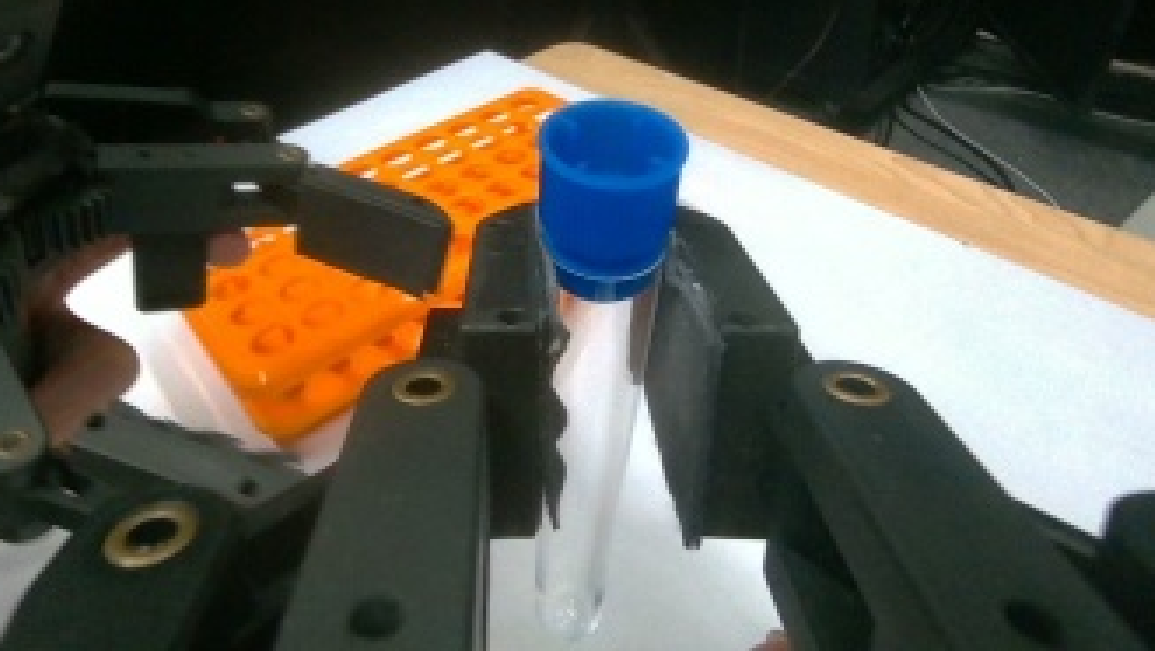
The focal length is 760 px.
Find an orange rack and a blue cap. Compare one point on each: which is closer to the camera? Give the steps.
Orange rack: at (302, 327), depth ≈ 30.9 cm
Blue cap: at (610, 141), depth ≈ 7.2 cm
Compare the depths: 7.2 < 30.9
Closer: blue cap
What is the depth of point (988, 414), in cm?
30.5
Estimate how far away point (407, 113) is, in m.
0.567
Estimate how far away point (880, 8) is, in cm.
152.4
